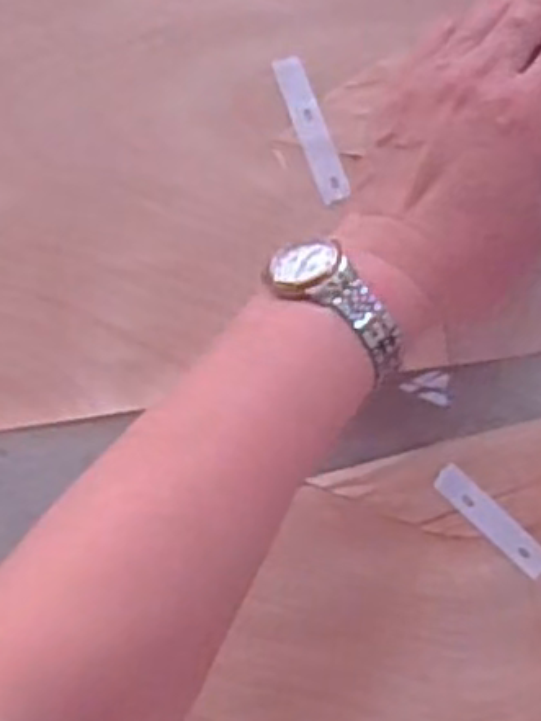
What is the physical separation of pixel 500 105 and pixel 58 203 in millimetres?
207

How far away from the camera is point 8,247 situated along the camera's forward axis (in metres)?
0.491

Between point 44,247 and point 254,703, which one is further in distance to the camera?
point 44,247

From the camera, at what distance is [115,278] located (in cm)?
47.6

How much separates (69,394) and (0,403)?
0.033 meters

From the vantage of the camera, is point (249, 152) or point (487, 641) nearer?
point (487, 641)

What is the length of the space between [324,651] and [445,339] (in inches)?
5.79

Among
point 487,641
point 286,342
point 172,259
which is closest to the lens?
point 286,342

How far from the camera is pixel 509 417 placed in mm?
444

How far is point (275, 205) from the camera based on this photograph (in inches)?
18.52

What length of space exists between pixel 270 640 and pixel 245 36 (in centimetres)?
27.0

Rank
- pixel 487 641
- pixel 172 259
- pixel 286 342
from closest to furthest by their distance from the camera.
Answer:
pixel 286 342
pixel 487 641
pixel 172 259

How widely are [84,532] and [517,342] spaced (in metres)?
0.222

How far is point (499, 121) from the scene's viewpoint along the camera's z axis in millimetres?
388

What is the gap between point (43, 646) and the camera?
28.7 cm

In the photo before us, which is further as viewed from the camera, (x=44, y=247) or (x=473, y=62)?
(x=44, y=247)

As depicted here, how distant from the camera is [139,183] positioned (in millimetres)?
478

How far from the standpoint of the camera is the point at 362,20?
481mm

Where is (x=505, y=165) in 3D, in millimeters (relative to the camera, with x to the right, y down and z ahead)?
(87, -70, 389)

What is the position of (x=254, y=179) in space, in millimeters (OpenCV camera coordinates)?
(-7, -79, 474)

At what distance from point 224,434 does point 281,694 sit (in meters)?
0.158

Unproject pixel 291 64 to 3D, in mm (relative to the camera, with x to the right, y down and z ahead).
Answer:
(10, -129, 483)

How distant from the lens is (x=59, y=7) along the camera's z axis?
505 mm
